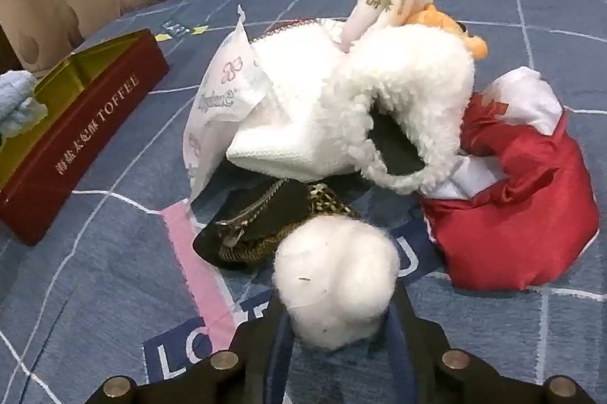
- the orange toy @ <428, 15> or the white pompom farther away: orange toy
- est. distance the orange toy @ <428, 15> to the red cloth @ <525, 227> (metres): 0.134
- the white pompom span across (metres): 0.036
